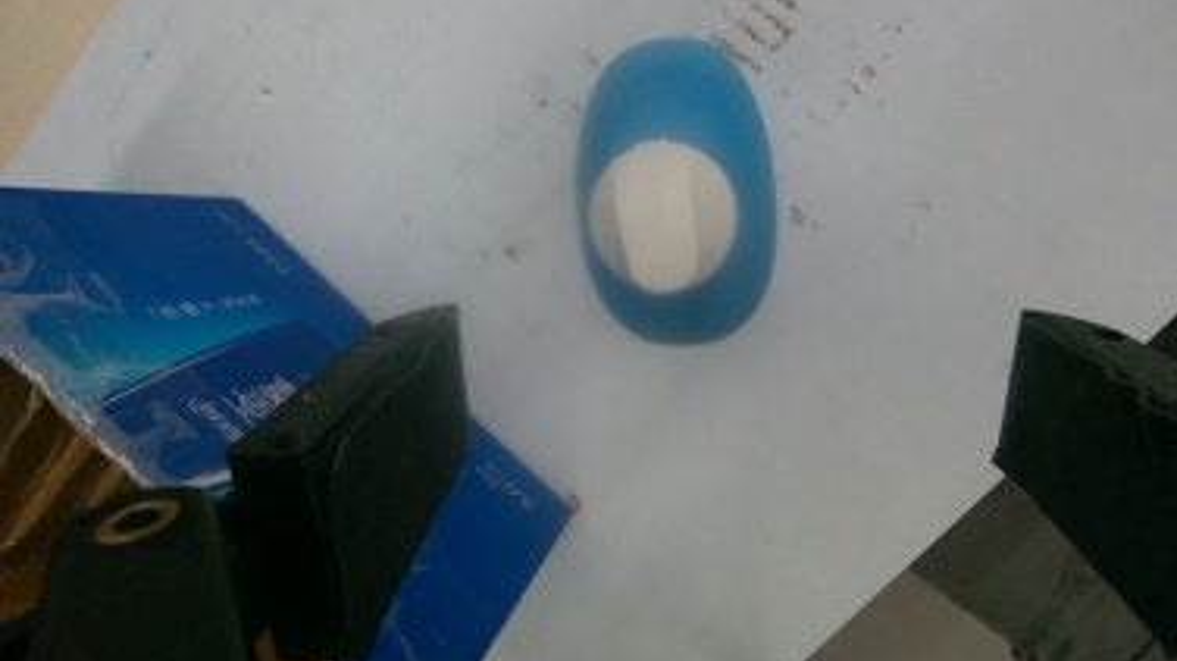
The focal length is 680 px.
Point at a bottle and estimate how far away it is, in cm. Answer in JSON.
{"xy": [674, 192], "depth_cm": 14.2}
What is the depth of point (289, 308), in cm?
31.3
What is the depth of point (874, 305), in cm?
33.1
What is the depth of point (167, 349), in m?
0.240
